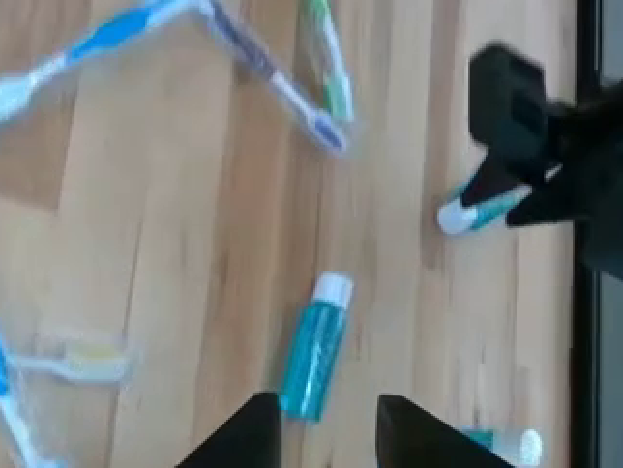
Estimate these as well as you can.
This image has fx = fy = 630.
Horizontal direction the white cap near (335, 287) must be moved in the image to align with the gripper: left.
From the white cap near (335, 287), the spot where the small blue bottle near (322, 321) is lies, in the camera's frame, 0.3 in left, 0.8 in down and 0.3 in back.
